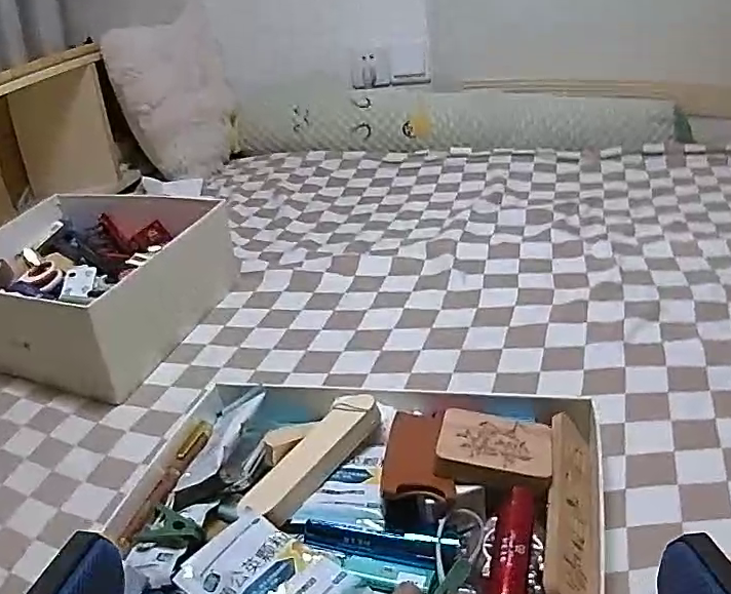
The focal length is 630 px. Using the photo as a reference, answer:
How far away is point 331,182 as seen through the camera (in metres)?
1.091

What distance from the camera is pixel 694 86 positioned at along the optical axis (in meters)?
1.121

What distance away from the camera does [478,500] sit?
14.56 inches

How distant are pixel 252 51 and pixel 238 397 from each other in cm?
103.5

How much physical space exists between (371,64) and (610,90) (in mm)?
498

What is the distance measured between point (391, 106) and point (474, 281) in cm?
63.4

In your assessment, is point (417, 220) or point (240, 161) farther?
point (240, 161)

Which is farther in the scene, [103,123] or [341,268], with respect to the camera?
[103,123]

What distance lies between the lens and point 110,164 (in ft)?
3.737

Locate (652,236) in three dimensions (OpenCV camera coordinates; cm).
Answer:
(37.0, -8.4, 76.2)

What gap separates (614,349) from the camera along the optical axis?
1.824ft

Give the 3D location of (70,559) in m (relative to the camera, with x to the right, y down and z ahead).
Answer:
(-0.050, 0.043, 0.091)

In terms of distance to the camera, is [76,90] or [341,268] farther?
[76,90]

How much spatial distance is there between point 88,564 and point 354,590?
248 mm

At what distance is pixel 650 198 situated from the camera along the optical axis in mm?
870

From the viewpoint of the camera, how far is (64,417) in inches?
22.76

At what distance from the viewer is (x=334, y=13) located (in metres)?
1.249

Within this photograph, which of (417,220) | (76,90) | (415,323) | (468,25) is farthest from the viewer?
(468,25)

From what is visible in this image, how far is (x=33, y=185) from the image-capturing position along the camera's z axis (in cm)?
120.6

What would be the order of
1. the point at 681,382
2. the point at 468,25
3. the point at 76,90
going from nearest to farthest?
1. the point at 681,382
2. the point at 76,90
3. the point at 468,25

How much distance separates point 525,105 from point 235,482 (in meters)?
0.969

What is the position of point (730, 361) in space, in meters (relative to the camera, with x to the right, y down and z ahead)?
(0.335, 0.054, 0.513)

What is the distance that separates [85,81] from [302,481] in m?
0.990
